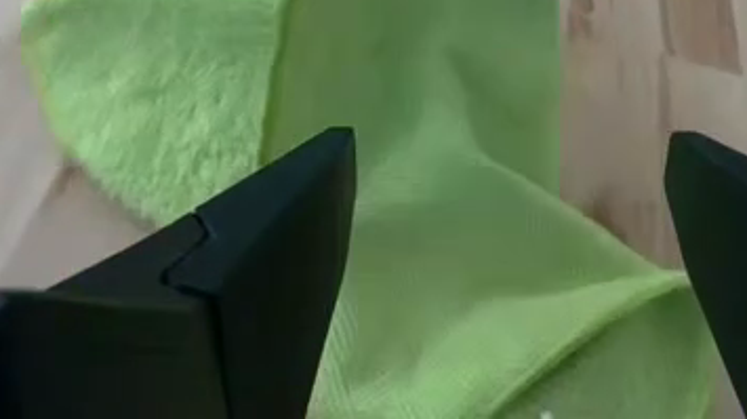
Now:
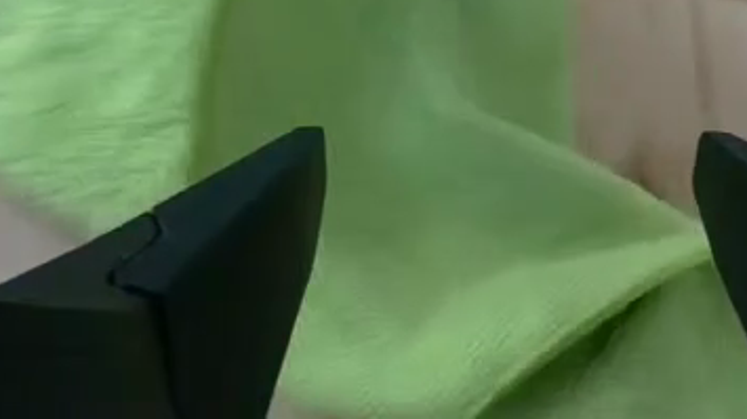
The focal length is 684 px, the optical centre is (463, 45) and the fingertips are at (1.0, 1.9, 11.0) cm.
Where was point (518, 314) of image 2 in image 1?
[502, 346]
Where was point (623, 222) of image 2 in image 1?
[585, 256]
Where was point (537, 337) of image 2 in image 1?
[517, 369]
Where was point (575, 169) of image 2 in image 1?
[545, 210]
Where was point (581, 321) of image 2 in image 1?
[553, 353]
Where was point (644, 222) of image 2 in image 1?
[608, 260]
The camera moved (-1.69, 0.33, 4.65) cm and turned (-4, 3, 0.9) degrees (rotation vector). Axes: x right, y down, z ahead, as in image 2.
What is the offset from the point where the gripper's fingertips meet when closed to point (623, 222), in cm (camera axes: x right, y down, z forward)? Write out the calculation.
In image 1: (585, 256)
Lens distortion: small
Without the rotation = (585, 256) rotated by (4, -3, -0.9) degrees = (549, 202)
Parallax in x = 549 - 623 = -74 px
Pixels from centre = 549 - 463 = 86 px
Depth = (focal length · move right - pixels from centre · move ahead) / parallax = (684 · (-1.69) - 86 · 4.65) / (-74) = (-1155.96 - 399.9) / (-74) = -1555.86 / (-74) = 21.0 cm
Right of the camera = (x - centre x) · depth / focal length = (623 - 463) · 21.0 / 684 = 4.9 cm
Down from the camera = (y - centre y) · depth / focal length = (222 - 45) · 21.0 / 684 = 5.4 cm
Offset = (right, down, depth) - fingertips = (4.9, 5.4, 21.0) - (1.0, 1.9, 11.0) = (3.9, 3.5, 10.0) cm
Would closing now pinch that exact spot? no
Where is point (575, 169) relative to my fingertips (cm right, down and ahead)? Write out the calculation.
In image 1: (545, 210)
Lens distortion: small
Without the rotation = (545, 210) rotated by (4, -3, -0.9) degrees = (510, 159)
Parallax in x = 510 - 575 = -65 px
Pixels from centre = 510 - 463 = 47 px
Depth = (focal length · move right - pixels from centre · move ahead) / parallax = (684 · (-1.69) - 47 · 4.65) / (-65) = (-1155.96 - 218.55) / (-65) = -1374.51 / (-65) = 21.1 cm
Right of the camera = (x - centre x) · depth / focal length = (575 - 463) · 21.1 / 684 = 3.5 cm
Down from the camera = (y - centre y) · depth / focal length = (169 - 45) · 21.1 / 684 = 3.8 cm
Offset = (right, down, depth) - fingertips = (3.5, 3.8, 21.1) - (1.0, 1.9, 11.0) = (2.5, 1.9, 10.1) cm
Would closing now pinch that exact spot? no
